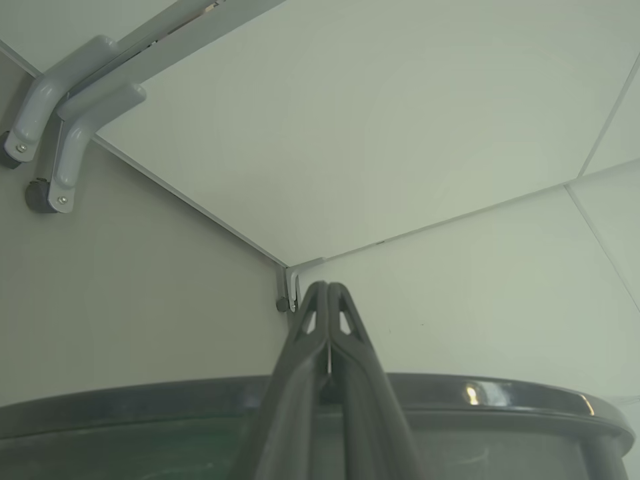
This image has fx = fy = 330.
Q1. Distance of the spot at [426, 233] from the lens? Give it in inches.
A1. roughly 45.2 inches

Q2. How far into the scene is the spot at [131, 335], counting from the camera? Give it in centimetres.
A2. roughly 60.9 centimetres

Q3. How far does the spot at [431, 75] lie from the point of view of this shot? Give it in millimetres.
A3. roughly 644 millimetres

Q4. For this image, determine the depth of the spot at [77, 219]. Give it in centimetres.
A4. roughly 61.9 centimetres

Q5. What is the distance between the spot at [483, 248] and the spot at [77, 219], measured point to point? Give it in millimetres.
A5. roughly 1098 millimetres

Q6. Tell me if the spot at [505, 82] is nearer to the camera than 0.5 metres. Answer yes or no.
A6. no

